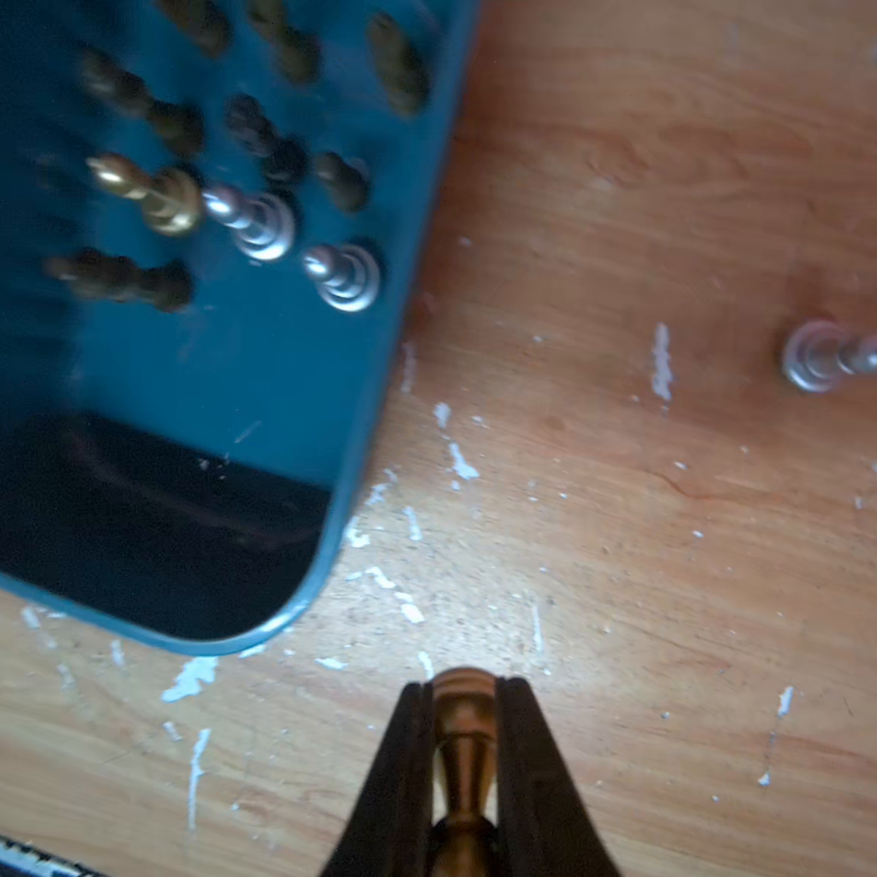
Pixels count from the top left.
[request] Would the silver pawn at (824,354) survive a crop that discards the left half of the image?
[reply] Yes.
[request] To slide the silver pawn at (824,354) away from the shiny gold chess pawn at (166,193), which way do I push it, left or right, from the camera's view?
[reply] Right.
